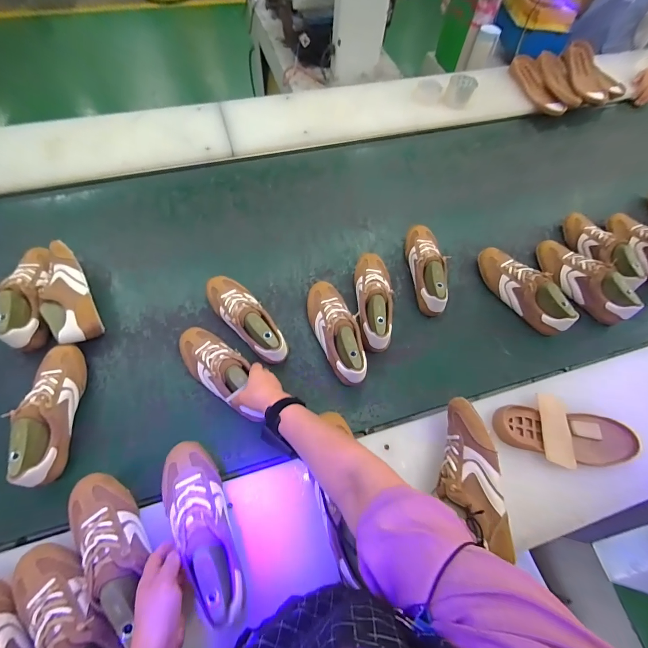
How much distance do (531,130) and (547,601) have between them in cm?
146.6

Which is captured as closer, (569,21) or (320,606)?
(320,606)

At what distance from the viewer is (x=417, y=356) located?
74.4cm

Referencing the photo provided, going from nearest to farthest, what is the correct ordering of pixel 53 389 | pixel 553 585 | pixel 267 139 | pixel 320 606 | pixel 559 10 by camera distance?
1. pixel 320 606
2. pixel 53 389
3. pixel 553 585
4. pixel 267 139
5. pixel 559 10

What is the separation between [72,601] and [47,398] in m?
0.318

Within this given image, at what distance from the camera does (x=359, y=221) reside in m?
0.900

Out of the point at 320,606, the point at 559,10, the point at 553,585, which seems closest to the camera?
the point at 320,606

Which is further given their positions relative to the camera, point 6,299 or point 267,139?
point 267,139

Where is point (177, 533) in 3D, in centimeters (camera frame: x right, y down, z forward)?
(-20.9, 29.9, 45.8)

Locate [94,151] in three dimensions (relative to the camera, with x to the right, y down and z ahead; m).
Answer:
(-0.671, -0.503, 0.937)

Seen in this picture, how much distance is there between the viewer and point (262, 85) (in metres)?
1.764

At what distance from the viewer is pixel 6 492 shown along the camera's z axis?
59.2 centimetres

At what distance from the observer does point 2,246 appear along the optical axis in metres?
0.806

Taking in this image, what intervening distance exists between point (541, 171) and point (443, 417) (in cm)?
103.4

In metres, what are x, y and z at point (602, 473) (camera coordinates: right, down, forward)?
(0.525, 0.282, 0.606)

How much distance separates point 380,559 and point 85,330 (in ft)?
2.283

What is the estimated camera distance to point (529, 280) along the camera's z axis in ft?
2.493

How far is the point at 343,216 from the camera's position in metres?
0.912

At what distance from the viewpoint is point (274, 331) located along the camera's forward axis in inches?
26.59

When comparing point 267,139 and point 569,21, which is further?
point 569,21

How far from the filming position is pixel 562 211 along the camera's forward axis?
1060mm

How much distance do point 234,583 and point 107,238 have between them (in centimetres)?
81.6

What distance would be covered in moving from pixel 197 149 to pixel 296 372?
0.746 meters
